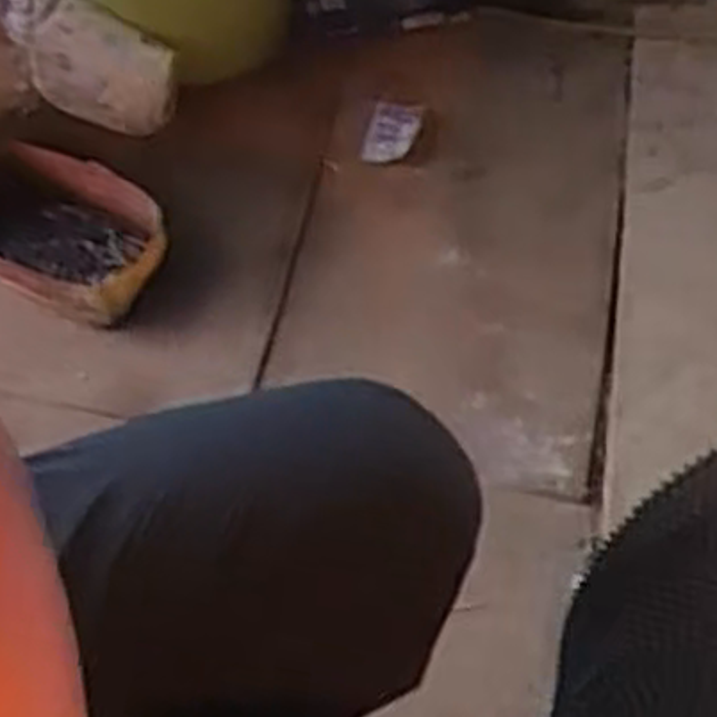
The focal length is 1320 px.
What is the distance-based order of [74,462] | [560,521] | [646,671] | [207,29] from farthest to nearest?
[207,29] → [560,521] → [74,462] → [646,671]

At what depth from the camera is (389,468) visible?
63.1 centimetres

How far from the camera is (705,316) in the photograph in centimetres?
112.1

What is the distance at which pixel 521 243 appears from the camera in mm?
1161

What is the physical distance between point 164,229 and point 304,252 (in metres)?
0.124

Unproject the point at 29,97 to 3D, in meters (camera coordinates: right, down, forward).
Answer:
(-0.302, -0.240, 1.204)

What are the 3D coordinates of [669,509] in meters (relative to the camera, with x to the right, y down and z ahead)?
(0.116, 0.056, 0.494)

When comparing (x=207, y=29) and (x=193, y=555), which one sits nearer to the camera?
(x=193, y=555)

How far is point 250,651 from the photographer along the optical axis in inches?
24.09

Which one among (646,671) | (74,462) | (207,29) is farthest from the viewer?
(207,29)

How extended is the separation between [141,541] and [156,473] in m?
0.031

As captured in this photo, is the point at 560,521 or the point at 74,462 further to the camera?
the point at 560,521

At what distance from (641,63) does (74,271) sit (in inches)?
22.51

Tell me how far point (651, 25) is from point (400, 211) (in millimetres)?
343

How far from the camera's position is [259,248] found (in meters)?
1.159

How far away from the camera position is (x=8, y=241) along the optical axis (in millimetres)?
1097

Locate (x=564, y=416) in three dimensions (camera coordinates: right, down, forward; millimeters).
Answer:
(167, 47, 1073)

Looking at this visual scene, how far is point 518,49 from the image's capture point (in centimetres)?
126.3

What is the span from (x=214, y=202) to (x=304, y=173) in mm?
85

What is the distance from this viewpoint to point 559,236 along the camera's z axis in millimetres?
1167

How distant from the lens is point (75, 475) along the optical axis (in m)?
0.605

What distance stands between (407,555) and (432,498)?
0.029 m

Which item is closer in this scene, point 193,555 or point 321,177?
point 193,555
